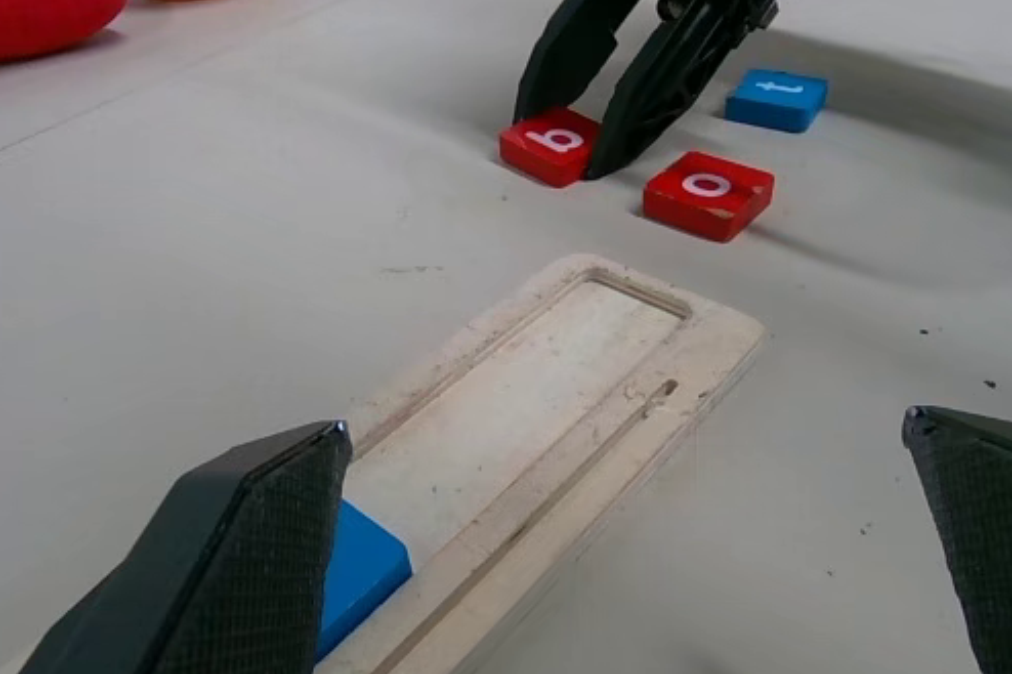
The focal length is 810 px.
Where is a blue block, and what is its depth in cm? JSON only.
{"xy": [779, 101], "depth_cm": 28.3}
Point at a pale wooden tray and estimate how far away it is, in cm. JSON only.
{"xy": [498, 453], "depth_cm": 17.3}
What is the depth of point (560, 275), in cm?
21.9
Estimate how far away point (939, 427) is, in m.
0.096
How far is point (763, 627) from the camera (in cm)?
14.1
